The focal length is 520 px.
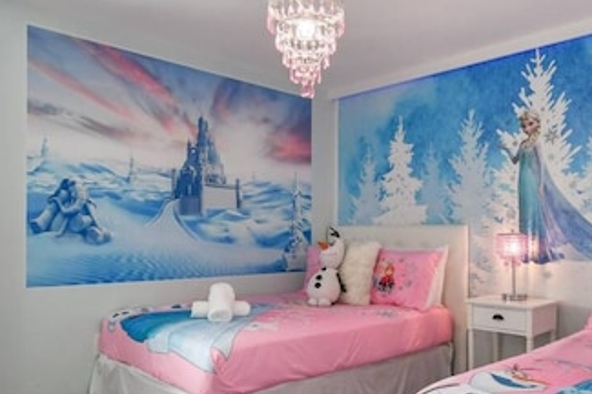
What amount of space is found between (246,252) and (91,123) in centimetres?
138

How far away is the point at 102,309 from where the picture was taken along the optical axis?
11.0ft

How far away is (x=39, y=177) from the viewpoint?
3.19 metres

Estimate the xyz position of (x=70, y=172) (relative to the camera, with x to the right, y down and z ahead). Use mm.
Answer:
(-1318, -136, 3294)

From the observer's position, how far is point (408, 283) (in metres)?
3.39

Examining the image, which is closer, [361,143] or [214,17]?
[214,17]

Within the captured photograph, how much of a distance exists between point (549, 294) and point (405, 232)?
3.83 feet

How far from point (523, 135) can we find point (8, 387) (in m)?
3.38

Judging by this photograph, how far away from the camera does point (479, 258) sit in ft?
11.2

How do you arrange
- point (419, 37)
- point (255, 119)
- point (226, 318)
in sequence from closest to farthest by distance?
point (226, 318), point (419, 37), point (255, 119)

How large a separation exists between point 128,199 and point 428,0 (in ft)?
7.22

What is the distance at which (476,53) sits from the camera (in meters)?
3.50

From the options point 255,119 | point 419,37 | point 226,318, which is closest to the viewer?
point 226,318

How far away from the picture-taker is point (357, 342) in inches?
110

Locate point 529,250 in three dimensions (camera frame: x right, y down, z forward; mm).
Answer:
(1492, 343, 3122)

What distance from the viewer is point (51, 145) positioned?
10.6 ft

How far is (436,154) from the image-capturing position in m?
3.73

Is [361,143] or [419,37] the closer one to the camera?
[419,37]

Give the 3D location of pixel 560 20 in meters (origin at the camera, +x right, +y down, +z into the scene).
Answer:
(1.59, -1.05, 2.98)

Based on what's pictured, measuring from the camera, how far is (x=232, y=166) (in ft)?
13.0

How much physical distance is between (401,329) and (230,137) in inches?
74.7

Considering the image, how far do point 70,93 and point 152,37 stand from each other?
661 mm

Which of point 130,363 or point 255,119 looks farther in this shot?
point 255,119
